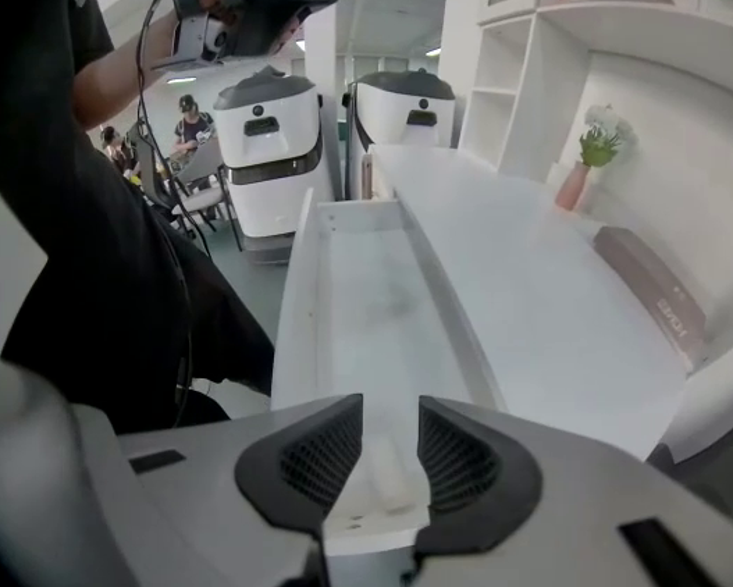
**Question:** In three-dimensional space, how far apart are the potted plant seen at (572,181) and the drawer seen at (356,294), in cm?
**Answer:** 62 cm

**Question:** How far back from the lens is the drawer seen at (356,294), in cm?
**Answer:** 37 cm

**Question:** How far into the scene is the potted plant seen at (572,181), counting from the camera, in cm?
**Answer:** 35 cm

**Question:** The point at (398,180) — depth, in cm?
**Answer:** 47 cm

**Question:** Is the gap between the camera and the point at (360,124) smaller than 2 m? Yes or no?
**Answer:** yes

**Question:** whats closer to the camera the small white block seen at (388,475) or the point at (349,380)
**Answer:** the small white block seen at (388,475)

